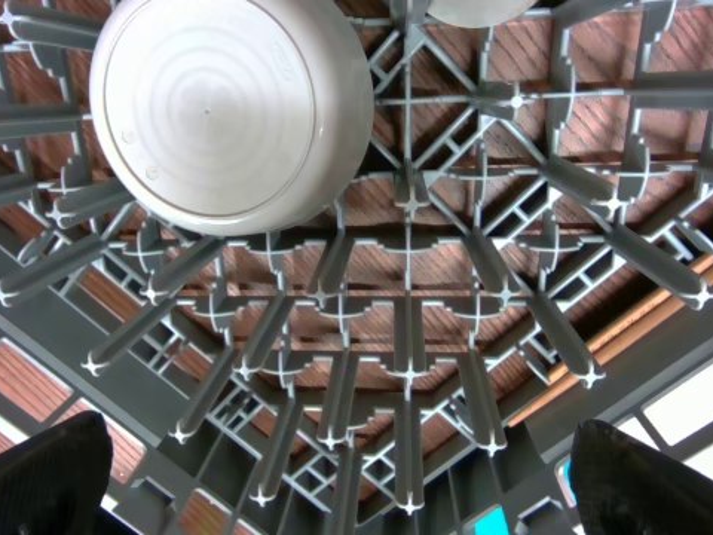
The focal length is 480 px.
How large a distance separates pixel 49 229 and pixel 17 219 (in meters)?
0.028

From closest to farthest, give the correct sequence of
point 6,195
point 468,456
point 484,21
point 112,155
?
point 112,155, point 484,21, point 6,195, point 468,456

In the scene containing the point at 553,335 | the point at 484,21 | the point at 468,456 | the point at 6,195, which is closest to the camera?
the point at 484,21

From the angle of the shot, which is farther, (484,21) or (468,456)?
(468,456)

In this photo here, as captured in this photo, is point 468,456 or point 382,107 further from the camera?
point 468,456

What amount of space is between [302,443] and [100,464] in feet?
0.831

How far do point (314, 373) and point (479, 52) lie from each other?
0.681ft

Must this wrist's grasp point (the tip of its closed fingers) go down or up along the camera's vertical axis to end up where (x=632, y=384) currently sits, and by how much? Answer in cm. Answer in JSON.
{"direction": "down", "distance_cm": 2.5}

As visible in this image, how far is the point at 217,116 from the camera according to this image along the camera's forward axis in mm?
177

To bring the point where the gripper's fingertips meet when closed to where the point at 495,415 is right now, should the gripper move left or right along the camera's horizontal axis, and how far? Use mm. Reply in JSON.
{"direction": "right", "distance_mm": 74}

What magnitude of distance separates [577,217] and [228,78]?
0.632 ft

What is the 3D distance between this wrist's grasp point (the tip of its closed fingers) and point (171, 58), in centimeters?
14.7

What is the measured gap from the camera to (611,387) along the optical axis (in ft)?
0.837

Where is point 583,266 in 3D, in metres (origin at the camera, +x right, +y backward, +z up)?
(0.122, -0.263, 0.000)

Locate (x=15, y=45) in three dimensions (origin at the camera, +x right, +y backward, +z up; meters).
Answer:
(-0.187, -0.257, 0.122)

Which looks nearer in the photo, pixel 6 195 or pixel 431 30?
pixel 431 30

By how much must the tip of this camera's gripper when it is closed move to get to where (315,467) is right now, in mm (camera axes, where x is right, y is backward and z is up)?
(-24, -231, -102)

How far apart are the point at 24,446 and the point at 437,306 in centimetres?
23.4

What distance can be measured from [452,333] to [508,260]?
5.5 centimetres

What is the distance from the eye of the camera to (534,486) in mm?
253

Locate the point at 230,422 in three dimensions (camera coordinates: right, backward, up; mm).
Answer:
(-84, -318, -103)

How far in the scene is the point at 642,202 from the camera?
0.263 metres

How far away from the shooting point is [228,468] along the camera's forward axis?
1.007 feet

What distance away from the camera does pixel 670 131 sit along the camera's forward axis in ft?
0.823

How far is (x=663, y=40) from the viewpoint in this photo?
0.785 ft

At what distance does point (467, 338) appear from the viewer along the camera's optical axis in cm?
29.0

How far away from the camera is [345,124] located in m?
0.184
